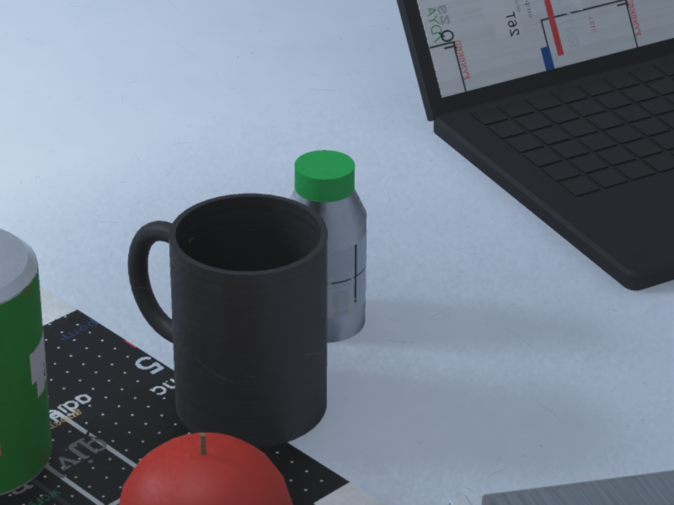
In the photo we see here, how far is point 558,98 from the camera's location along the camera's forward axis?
1345 mm

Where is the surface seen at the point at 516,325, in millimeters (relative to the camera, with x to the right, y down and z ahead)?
(92, 38, 1156)

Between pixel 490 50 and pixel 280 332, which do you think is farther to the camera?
pixel 490 50

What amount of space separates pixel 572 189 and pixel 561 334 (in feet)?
0.420

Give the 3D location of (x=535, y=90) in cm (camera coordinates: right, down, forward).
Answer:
(12.0, -9.8, 135.4)

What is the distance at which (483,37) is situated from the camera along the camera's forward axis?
52.79 inches

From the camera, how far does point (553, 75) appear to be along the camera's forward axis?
53.54 inches

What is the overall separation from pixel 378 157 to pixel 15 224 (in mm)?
217

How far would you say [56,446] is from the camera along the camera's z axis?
1062 mm

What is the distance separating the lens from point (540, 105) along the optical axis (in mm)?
1335

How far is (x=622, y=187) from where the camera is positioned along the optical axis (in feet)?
4.114

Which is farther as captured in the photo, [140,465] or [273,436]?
[273,436]

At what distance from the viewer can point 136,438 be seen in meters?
1.068

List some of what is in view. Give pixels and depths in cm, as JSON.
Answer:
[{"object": "mug", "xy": [243, 318], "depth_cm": 102.4}]

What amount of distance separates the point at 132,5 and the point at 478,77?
0.269 m

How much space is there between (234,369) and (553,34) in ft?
1.357

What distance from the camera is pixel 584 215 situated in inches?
48.31

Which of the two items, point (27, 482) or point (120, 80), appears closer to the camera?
point (27, 482)
